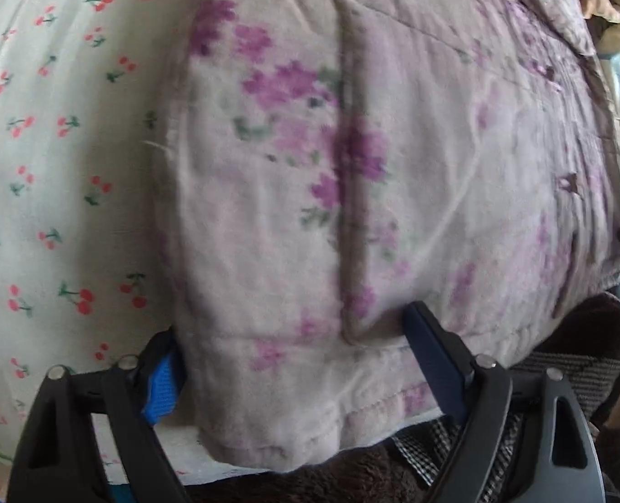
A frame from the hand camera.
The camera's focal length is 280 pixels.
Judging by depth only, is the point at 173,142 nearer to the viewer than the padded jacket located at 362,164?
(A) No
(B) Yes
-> (B)
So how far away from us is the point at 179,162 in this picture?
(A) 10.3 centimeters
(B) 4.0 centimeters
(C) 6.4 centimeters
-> (C)
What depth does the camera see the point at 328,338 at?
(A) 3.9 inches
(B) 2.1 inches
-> (A)
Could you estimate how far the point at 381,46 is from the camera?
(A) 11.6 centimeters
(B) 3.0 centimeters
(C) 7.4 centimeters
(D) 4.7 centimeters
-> (C)
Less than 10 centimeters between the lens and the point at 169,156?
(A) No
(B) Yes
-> (B)
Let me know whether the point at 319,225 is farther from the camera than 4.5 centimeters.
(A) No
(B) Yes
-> (B)
